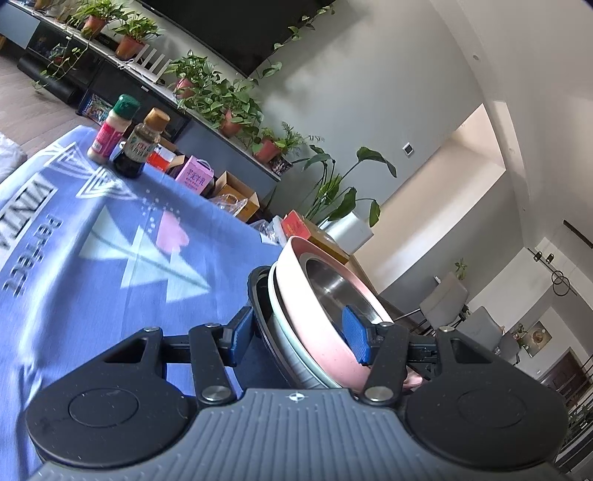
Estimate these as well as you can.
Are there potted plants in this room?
Yes, several potted plants are lined up along the cabinet by the wall.
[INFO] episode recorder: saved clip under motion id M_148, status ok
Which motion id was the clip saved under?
M_148
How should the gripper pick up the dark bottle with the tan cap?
Grip its sides gently, keeping it upright.
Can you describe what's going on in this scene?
A gripper with black and blue fingers is near a stack of bowl-like dishes beside a table with a patterned blue cloth. Two small bottles stand on the cloth, with boxes and a row of potted plants behind them. The room has pale walls and a dark screen above the plants, and the view is tilted.
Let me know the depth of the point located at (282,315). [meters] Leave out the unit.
0.13
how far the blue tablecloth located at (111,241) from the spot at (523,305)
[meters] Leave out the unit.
4.31
